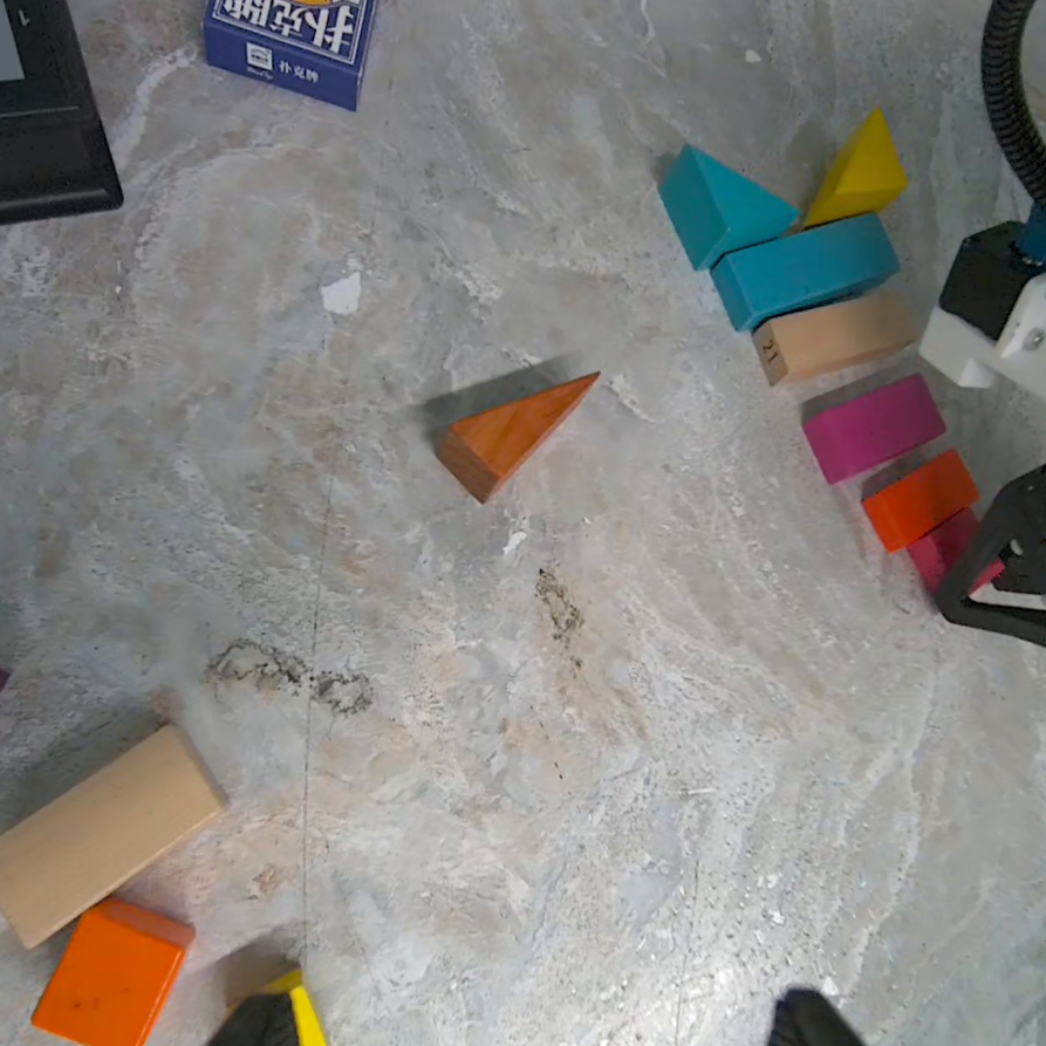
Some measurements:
Grasp planning: width of the teal wedge at column 719, row 204?
A) 150 mm
B) 85 mm
C) 48 mm
C
How far off is the yellow wedge at column 863, row 169 from the beige cuboid at column 836, row 335?
A) 72 mm
B) 45 mm
A
Not the pixel distance, the real one: how far is the long beige block at column 97, row 833 from the teal wedge at column 719, row 204?
A) 662 mm
B) 312 mm
B
Compute the depth of the orange wedge at column 513, row 429 in camera coordinates.
A) 497 mm
B) 885 mm
C) 157 mm
D) 279 mm
D
Nearer to camera: the orange cube, or the teal cuboid at column 805, row 273?
A) the orange cube
B) the teal cuboid
A
